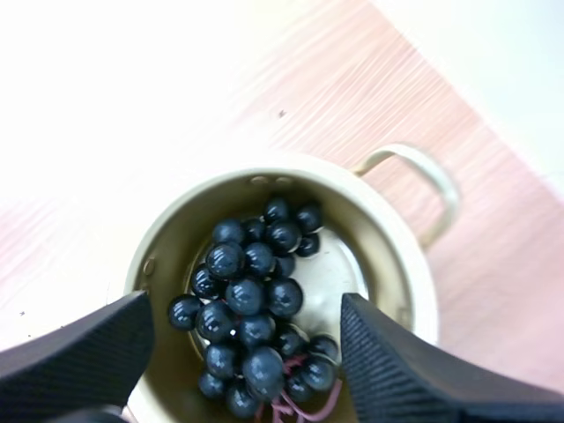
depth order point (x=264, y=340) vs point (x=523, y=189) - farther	point (x=523, y=189)
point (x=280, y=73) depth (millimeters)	258
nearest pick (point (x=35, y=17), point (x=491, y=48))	point (x=491, y=48)
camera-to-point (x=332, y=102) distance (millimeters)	251
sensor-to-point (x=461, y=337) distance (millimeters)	220
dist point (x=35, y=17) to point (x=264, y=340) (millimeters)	320
